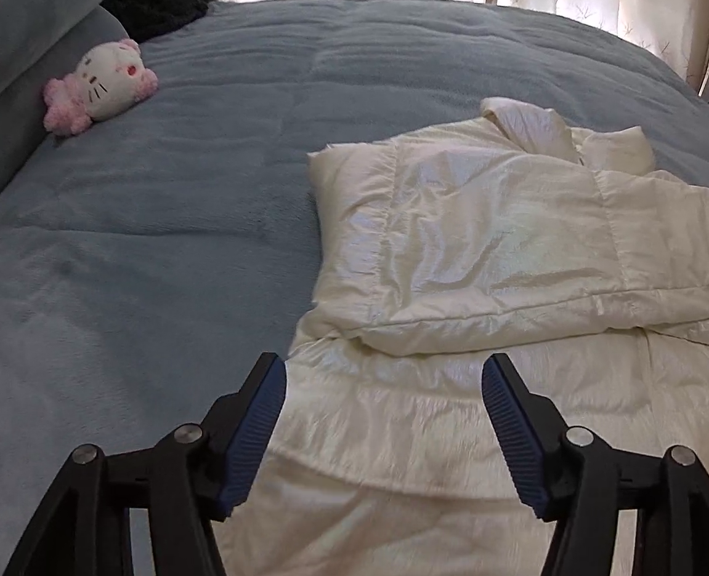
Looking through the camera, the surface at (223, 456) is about 7.2 centimeters away.
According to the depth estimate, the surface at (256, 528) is 15.7 centimeters from the camera.
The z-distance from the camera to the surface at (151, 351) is 25.8 centimeters.
